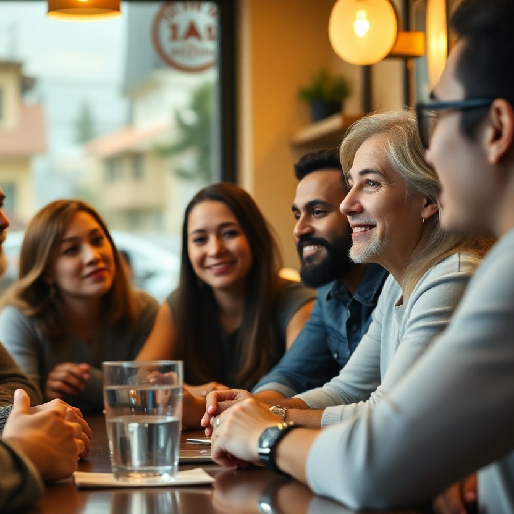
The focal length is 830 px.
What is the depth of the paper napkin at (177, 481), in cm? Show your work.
Opposite edges: (73, 480), (211, 476)
True size ≈ 20.4 cm
Size in pixels = √((211 - 73)² + (480 - 476)²) = 138 px
Depth = focal length × true size / size in pixels = 830 × 20.4 / 138 = 122.7 cm
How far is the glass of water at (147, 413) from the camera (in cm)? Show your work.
Opposite edges: (140, 361), (140, 478)
True size ≈ 17.2 cm
Size in pixels = 478 - 361 = 117 px
Depth = focal length × true size / size in pixels = 830 × 17.2 / 117 = 122.0 cm
